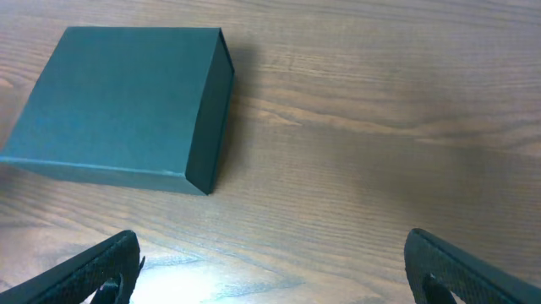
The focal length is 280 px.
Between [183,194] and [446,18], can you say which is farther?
[446,18]

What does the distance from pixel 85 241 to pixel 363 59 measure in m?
0.424

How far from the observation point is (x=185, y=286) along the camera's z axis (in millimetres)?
295

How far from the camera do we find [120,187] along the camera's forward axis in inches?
13.53

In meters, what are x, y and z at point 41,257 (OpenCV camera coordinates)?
(-0.268, 0.126, 0.322)

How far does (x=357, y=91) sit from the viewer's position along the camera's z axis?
0.360 m

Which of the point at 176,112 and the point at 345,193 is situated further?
the point at 345,193

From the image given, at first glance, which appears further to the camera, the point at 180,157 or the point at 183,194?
the point at 183,194

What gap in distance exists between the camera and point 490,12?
1.265 ft

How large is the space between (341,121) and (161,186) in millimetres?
229

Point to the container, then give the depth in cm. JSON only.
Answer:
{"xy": [118, 106], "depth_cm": 28.3}

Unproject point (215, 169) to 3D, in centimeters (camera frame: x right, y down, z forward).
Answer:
(-6.4, 2.3, 33.5)

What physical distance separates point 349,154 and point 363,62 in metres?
0.136

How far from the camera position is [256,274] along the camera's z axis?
29.2 centimetres

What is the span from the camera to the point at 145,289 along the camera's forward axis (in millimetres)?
298

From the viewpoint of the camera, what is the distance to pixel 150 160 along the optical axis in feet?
0.840

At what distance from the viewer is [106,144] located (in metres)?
0.267

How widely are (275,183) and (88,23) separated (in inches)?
16.63
